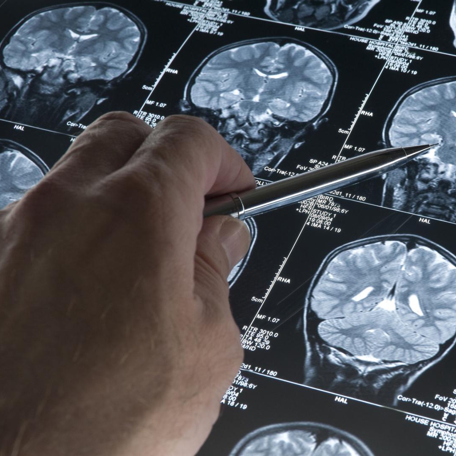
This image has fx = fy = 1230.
Please report the distance between the lens and the silver pen. A rough figure will do. Don't use digits.
three hundred eighty millimetres
